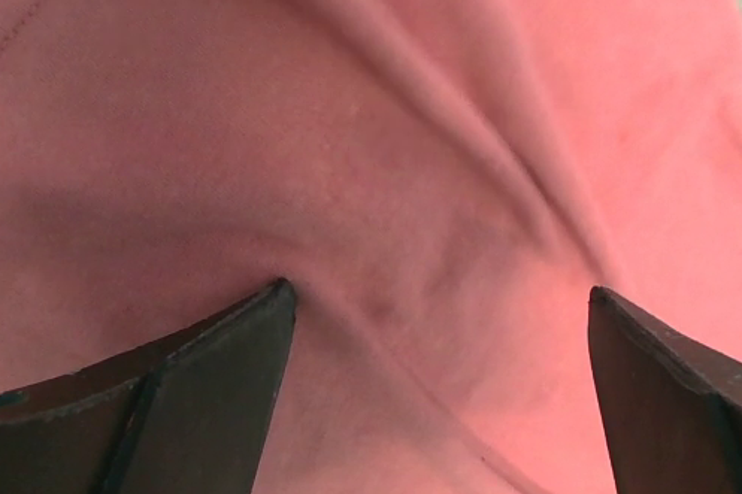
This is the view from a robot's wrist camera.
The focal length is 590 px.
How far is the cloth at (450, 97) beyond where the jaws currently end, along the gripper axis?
about 4.5cm

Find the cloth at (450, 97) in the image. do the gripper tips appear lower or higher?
lower

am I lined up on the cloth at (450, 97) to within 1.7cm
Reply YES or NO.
NO

